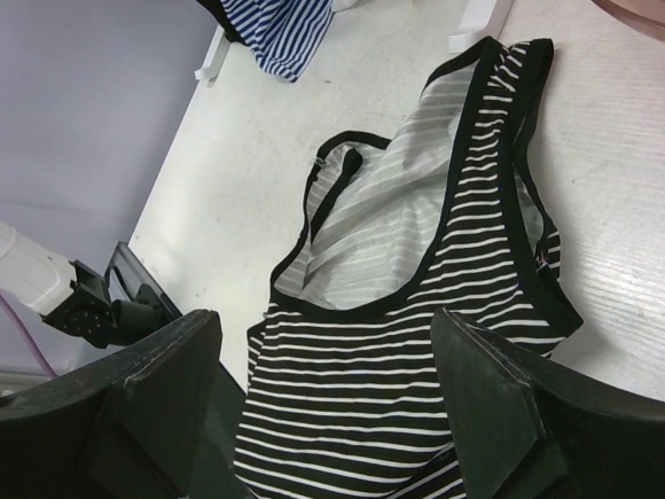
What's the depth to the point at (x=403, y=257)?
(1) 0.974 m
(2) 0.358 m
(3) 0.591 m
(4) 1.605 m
2
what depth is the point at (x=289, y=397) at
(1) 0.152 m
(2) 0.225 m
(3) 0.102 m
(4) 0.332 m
4
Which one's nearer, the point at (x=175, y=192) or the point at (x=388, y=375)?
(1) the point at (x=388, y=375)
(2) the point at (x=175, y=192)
1
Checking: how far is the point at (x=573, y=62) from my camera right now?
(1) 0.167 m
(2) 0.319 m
2
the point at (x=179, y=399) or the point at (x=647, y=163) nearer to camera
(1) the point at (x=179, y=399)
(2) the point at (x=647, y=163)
1
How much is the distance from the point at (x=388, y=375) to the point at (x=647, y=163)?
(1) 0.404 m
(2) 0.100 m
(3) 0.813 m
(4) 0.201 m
4
